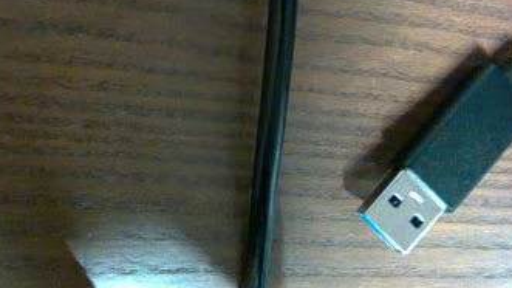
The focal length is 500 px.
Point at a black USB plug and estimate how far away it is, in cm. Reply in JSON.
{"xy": [449, 157], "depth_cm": 9.7}
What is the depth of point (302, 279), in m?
0.109
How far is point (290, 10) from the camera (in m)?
0.088
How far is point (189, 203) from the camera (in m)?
0.096
